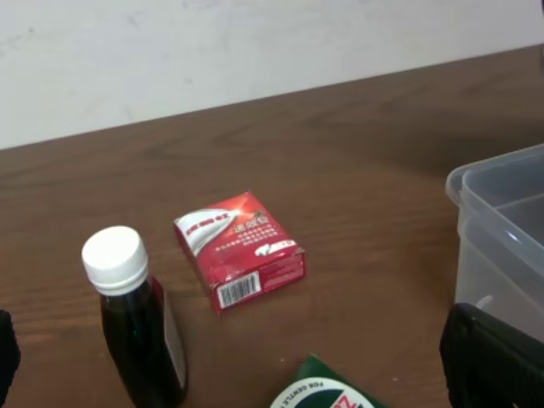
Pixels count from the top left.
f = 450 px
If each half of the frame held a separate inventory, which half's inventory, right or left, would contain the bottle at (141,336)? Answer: left
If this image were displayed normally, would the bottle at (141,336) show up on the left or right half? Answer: left
